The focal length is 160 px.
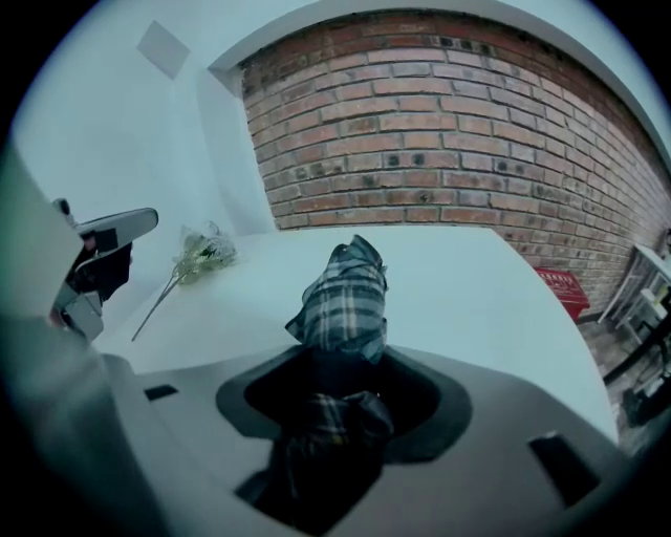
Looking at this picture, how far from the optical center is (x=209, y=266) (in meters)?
0.295

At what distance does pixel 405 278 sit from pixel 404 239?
0.114 metres

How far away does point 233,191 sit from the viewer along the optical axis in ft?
1.548

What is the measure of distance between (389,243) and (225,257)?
34.8cm

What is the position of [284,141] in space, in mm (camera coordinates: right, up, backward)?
(-199, 462, -466)

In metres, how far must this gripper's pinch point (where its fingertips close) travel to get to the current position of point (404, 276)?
0.153

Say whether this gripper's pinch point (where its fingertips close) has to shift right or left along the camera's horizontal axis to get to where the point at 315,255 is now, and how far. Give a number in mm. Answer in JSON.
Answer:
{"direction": "left", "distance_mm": 40}

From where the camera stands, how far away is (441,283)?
19.1 cm

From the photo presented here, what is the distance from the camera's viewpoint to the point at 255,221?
0.584 metres

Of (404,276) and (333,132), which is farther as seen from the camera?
(333,132)

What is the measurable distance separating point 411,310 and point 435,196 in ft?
1.539

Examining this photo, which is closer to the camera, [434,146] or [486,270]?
[486,270]

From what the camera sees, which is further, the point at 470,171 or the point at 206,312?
the point at 470,171

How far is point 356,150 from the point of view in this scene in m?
0.440

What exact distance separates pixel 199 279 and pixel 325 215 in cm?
46.6

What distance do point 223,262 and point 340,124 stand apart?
52.5 cm

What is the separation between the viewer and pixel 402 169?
43.7 cm

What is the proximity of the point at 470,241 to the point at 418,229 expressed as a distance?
0.110m

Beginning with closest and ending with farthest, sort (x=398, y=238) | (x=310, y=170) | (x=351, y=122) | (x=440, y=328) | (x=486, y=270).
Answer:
(x=440, y=328), (x=486, y=270), (x=398, y=238), (x=351, y=122), (x=310, y=170)

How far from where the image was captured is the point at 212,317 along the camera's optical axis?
193mm

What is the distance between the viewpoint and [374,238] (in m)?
0.318

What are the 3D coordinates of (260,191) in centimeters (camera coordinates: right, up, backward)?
(-33.2, 32.3, -58.6)

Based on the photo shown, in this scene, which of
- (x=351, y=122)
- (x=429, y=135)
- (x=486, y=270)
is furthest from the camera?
(x=351, y=122)

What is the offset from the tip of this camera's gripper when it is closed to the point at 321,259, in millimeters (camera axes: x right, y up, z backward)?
(-26, 69, -175)

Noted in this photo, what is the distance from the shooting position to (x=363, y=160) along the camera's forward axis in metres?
0.454

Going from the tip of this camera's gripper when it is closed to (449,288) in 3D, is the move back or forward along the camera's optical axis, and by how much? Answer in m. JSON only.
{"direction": "forward", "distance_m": 0.074}

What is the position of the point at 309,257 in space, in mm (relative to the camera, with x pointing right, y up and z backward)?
(-56, 20, -294)
